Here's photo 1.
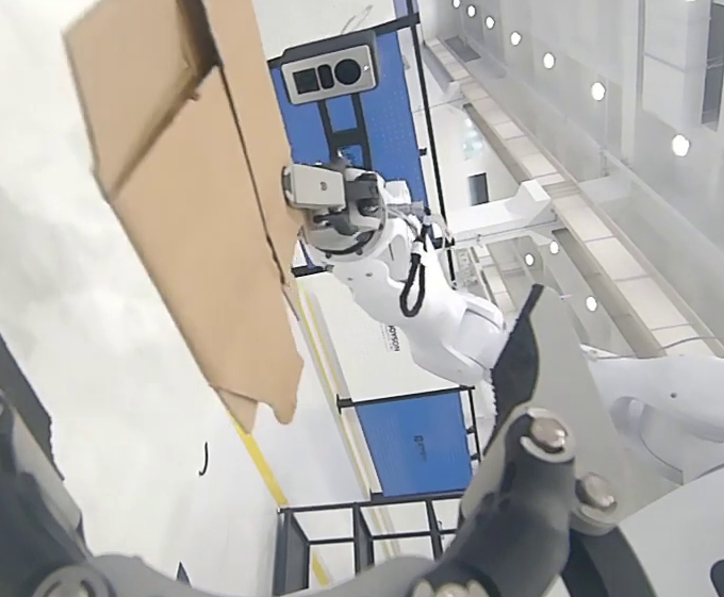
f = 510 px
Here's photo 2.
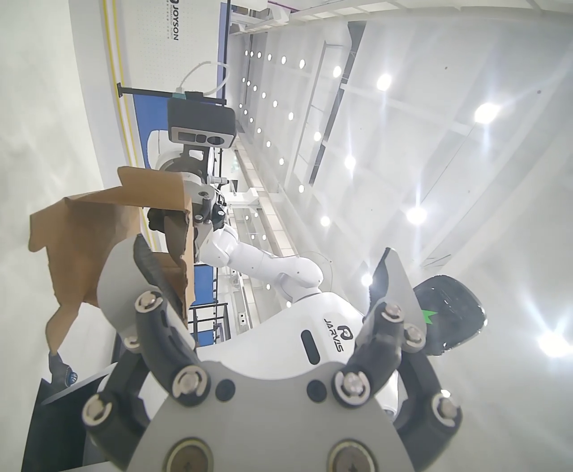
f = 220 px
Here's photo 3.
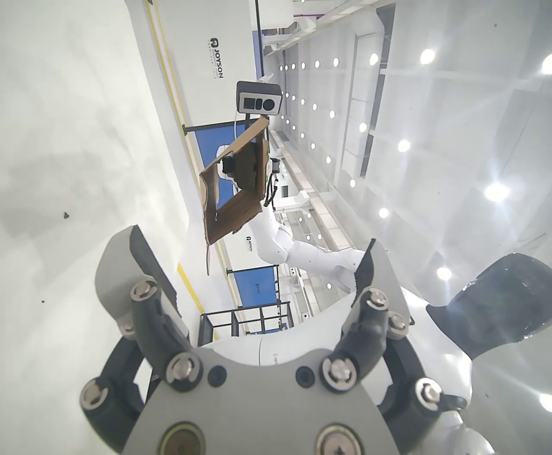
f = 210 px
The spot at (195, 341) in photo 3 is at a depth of two hundred twenty-two centimetres.
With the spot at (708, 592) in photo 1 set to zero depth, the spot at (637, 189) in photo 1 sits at five hundred eighty-four centimetres.
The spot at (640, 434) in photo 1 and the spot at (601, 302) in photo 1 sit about six hundred twenty centimetres from each other.
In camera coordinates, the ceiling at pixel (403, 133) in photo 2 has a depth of three hundred ninety-nine centimetres.
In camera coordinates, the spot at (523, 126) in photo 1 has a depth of seven hundred forty-eight centimetres.
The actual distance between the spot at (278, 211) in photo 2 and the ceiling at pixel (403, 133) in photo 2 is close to four hundred twenty-five centimetres.
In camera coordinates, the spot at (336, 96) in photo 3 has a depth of five hundred eighty-three centimetres.
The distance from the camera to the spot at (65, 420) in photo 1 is thirty-three centimetres.
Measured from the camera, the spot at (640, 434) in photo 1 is sixty-two centimetres away.
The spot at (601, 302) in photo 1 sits six hundred thirty-four centimetres from the camera.
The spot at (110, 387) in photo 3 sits six centimetres from the camera.
